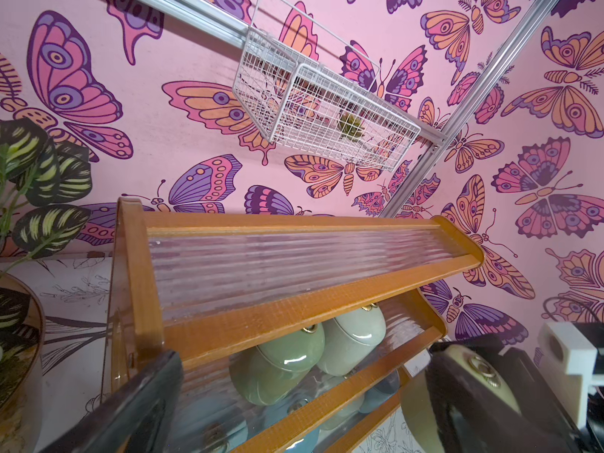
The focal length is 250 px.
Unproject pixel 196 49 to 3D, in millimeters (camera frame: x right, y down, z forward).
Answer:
(-151, -236, 359)

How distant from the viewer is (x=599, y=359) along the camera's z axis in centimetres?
20.5

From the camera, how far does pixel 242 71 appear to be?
40.8 cm

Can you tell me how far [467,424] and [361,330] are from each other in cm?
19.7

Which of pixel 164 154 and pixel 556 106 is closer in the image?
pixel 164 154

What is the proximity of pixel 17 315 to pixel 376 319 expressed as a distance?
0.334 metres

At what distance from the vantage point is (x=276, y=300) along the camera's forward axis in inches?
6.73

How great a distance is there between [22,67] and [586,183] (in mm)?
991

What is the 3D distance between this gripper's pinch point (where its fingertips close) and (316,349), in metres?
0.144

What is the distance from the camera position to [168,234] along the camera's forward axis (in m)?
0.173

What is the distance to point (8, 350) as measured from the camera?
8.35 inches

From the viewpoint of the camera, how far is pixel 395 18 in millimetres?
476

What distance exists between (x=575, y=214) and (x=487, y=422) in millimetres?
761

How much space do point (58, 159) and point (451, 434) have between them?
31.9cm

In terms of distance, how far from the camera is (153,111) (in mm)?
382

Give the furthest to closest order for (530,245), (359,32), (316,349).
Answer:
(530,245) → (359,32) → (316,349)

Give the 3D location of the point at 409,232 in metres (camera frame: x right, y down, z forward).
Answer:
(0.164, 0.008, 0.385)

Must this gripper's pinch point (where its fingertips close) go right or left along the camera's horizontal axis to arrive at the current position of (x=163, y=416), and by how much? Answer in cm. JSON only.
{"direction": "left", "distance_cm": 4.6}

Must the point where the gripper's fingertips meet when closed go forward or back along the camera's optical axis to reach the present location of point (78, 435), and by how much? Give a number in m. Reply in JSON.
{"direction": "back", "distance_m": 0.038}

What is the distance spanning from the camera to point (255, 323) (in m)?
0.150

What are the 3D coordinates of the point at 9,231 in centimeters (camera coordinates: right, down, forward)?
(-27.4, 0.5, 24.0)

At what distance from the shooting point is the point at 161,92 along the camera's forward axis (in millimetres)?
372

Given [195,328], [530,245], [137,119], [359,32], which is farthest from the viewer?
[530,245]

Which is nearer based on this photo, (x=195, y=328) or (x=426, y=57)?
(x=195, y=328)

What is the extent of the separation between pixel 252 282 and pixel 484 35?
790 mm

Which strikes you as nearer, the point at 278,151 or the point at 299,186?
the point at 278,151

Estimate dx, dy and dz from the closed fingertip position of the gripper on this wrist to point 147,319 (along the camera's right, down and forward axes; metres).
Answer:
(-0.068, -0.012, 0.014)
